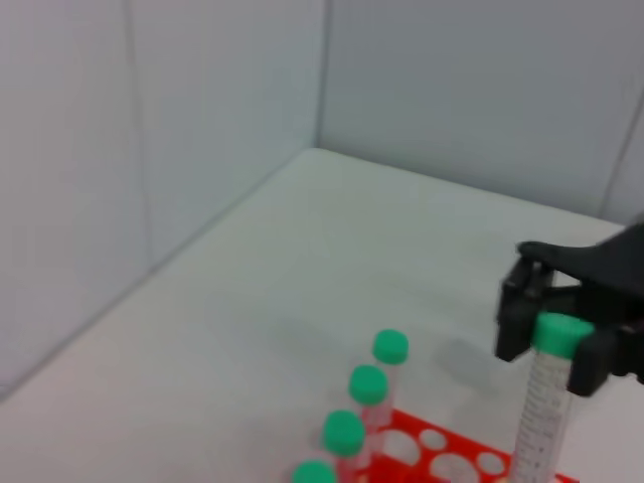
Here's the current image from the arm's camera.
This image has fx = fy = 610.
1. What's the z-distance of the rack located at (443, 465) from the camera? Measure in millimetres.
Approximately 373 millimetres.
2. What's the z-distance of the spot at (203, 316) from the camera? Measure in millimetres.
Approximately 541 millimetres.
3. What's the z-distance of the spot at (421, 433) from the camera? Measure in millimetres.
Approximately 391 millimetres.
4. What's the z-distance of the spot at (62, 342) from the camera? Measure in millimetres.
Approximately 489 millimetres.
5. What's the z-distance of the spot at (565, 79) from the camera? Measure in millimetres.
Approximately 711 millimetres.
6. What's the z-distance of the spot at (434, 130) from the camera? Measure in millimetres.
Approximately 798 millimetres.
